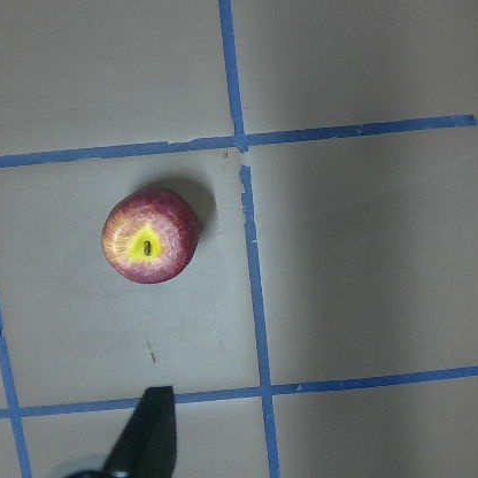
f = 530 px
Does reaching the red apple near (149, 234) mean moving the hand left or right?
left

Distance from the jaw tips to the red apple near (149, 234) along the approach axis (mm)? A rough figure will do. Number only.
253

